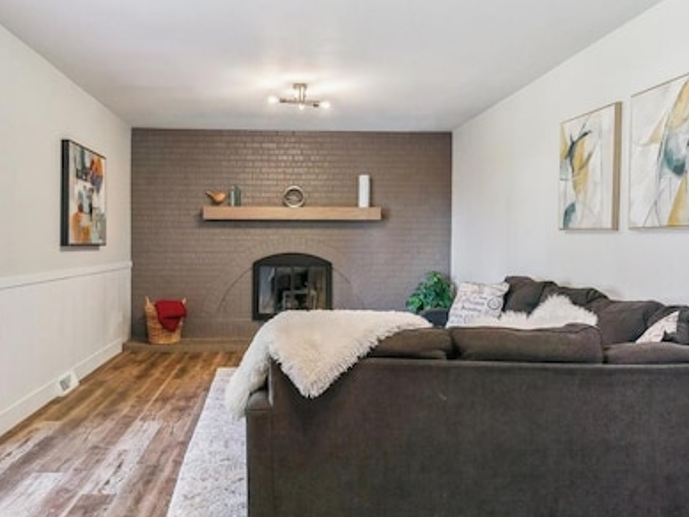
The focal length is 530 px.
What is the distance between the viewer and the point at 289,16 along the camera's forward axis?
2.91 metres

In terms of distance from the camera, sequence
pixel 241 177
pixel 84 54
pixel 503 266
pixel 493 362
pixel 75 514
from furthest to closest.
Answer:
pixel 241 177 > pixel 503 266 > pixel 84 54 > pixel 75 514 > pixel 493 362

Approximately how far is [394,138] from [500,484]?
494 centimetres

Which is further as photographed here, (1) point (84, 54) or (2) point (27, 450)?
(1) point (84, 54)

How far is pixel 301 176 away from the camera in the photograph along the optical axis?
6.10 m

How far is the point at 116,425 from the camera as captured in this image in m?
3.19

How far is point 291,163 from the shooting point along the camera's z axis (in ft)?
19.9

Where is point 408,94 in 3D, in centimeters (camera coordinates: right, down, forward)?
(52, -140, 462)

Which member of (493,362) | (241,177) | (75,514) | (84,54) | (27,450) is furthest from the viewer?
(241,177)

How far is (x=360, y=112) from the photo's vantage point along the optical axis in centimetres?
524

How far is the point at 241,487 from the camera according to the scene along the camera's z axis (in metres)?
2.40

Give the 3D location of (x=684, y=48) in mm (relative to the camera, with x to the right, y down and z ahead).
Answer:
(1633, -1021, 2761)

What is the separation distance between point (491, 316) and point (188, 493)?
8.55 ft

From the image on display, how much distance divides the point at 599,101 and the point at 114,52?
3105mm

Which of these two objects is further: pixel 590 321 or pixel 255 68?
pixel 255 68

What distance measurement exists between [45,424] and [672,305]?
3.58 meters

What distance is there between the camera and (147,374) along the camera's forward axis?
452cm

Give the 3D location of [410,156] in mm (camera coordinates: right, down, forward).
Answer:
(729, -1179, 6248)

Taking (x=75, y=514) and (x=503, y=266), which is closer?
(x=75, y=514)

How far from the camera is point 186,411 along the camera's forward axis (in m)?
3.51

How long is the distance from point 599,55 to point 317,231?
342 centimetres

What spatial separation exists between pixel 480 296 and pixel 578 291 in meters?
0.97

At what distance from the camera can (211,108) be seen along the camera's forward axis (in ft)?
16.2
